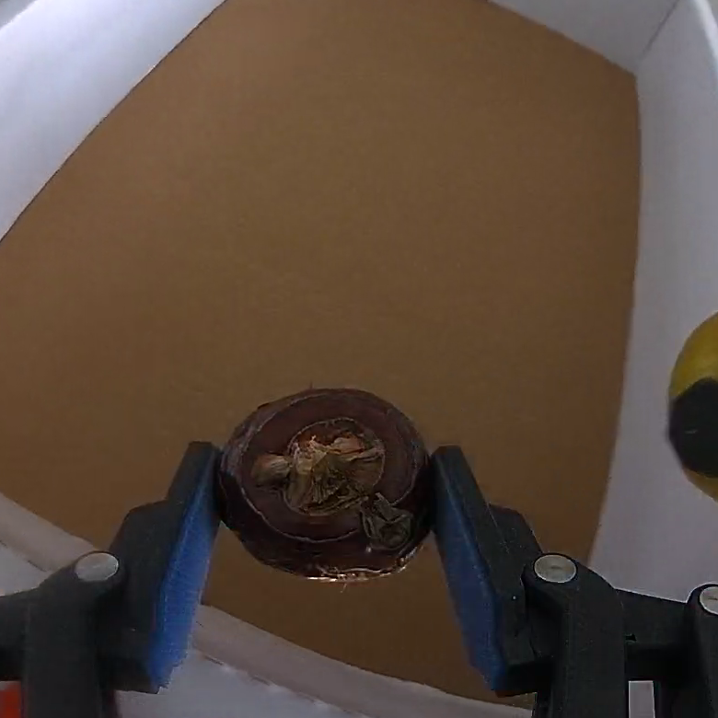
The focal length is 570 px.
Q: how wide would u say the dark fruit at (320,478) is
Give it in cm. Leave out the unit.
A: 4.1
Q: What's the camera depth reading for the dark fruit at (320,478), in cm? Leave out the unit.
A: 10.5
